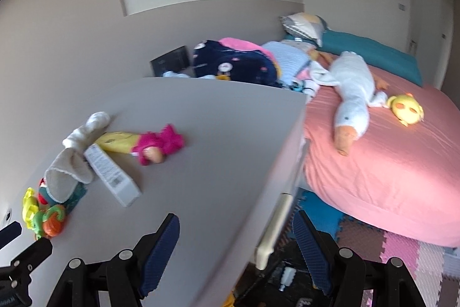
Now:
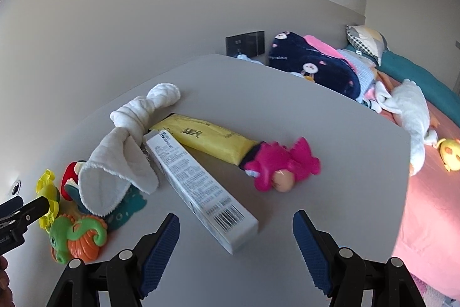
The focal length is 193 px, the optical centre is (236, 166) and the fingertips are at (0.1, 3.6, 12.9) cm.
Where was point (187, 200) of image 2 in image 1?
[102, 180]
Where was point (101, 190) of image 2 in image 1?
[60, 186]
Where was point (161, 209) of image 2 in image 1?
[95, 193]
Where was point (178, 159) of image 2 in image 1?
[98, 158]
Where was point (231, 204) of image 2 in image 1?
[118, 174]
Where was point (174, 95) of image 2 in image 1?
[104, 119]
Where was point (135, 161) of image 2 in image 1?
[78, 167]
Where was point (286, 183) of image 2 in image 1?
[156, 156]
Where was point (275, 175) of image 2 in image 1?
[145, 151]
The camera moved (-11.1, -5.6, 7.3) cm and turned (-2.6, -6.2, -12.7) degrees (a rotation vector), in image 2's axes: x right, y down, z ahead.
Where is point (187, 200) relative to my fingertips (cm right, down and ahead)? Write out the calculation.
Same point in image 1: (102, 180)
Lens distortion: too large to triangulate
Estimated depth ≈ 15.4 cm
Right of the camera ≈ -4.1 cm
Down from the camera ≈ 2.8 cm
Offset = (right, down, depth) − fingertips = (-4.1, 2.8, 15.4) − (0.1, 3.6, 12.9) = (-4.2, -0.8, 2.5) cm
Between the fingers? no
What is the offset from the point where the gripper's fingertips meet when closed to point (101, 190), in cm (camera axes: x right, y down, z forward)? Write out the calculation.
Same point in image 1: (60, 186)
Lens distortion: too large to triangulate
Estimated depth ≈ 14.0 cm
Right of the camera ≈ -11.9 cm
Down from the camera ≈ 2.2 cm
Offset = (right, down, depth) − fingertips = (-11.9, 2.2, 14.0) − (0.1, 3.6, 12.9) = (-12.0, -1.4, 1.1) cm
Between the fingers? no
